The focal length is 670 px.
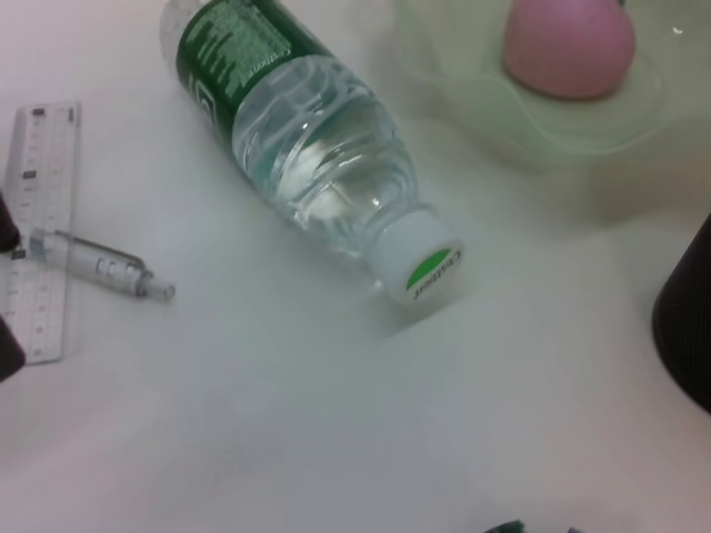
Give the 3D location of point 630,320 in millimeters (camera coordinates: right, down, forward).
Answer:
(105, 21, 266)

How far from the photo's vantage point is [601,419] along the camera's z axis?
24.0cm

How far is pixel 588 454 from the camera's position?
0.232 metres

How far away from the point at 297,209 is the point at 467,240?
0.078 meters

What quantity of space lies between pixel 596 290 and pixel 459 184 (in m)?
0.077

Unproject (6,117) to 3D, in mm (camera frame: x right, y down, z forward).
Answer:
(-174, -74, 332)

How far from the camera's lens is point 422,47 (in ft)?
1.040

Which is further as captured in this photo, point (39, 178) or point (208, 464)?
point (39, 178)

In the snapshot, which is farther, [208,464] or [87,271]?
[87,271]

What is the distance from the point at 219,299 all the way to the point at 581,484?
5.87 inches

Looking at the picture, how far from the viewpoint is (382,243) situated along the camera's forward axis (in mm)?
237

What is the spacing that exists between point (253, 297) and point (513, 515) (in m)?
0.125

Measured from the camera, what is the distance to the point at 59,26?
37.9cm

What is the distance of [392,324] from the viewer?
0.861 ft

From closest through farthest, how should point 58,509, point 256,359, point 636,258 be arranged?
point 58,509, point 256,359, point 636,258

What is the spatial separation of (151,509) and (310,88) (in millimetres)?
159

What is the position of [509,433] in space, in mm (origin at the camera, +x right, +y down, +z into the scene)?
(51, 58, 236)

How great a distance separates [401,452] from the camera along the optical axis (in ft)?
0.758

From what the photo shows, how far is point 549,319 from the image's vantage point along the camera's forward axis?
0.870ft

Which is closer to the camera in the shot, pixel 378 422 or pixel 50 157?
pixel 378 422

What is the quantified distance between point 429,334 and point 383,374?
0.025 metres

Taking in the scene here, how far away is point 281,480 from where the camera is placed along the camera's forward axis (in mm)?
225

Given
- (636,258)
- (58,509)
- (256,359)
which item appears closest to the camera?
(58,509)
